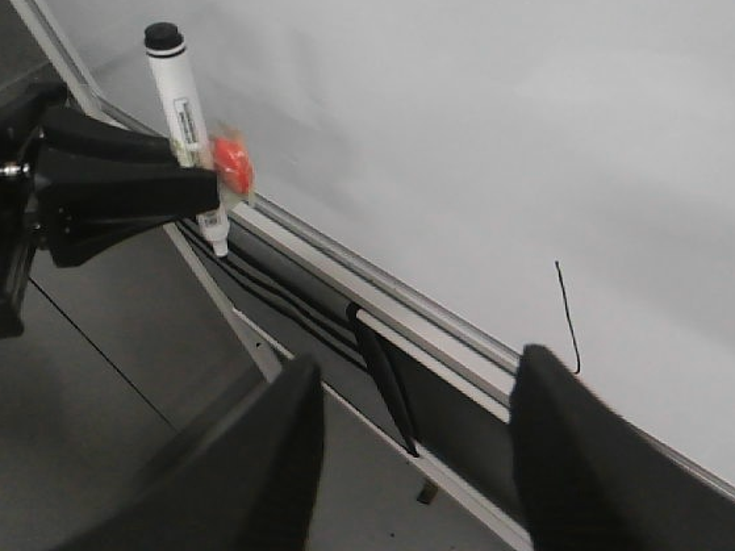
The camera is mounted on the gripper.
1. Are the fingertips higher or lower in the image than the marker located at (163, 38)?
lower
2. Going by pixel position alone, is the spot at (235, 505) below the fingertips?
yes
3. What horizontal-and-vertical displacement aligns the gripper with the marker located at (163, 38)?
left 4.1 inches, up 1.9 inches
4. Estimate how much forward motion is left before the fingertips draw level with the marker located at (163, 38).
7.0 inches
